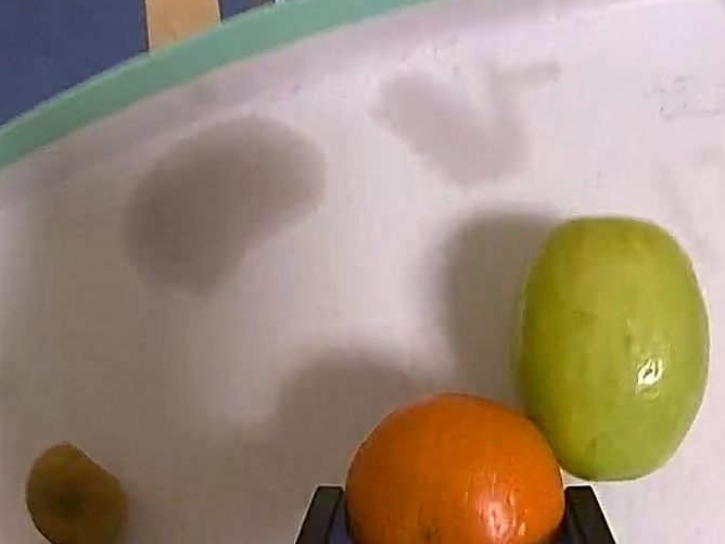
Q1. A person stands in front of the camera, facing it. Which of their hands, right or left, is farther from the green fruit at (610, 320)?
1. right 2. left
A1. 1. right

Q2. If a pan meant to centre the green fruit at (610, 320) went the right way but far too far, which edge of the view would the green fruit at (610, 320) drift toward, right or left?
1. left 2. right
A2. 1. left

